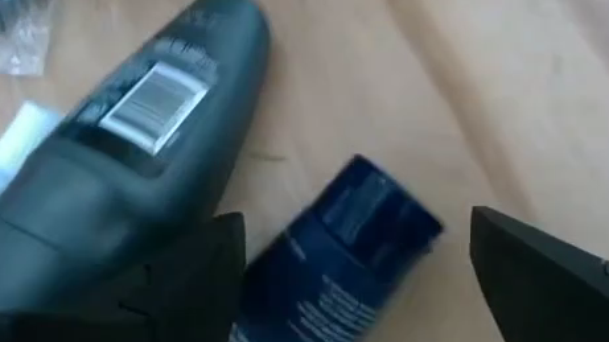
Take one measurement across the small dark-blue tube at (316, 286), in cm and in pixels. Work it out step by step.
True size ≈ 3.0 cm
Endpoints: (266, 248), (370, 328)
Apparent size = √((370 - 266)² + (328 - 248)²) = 131 px
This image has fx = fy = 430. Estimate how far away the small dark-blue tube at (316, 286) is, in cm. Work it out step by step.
Depth = focal length × true size / apparent size = 430 × 3.0 / 131 = 9.8 cm
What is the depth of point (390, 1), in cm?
13.9
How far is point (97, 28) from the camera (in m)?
0.15
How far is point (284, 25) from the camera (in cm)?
14.0
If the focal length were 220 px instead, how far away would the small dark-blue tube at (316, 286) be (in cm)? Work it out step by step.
Depth = focal length × true size / apparent size = 220 × 3.0 / 131 = 5.0 cm
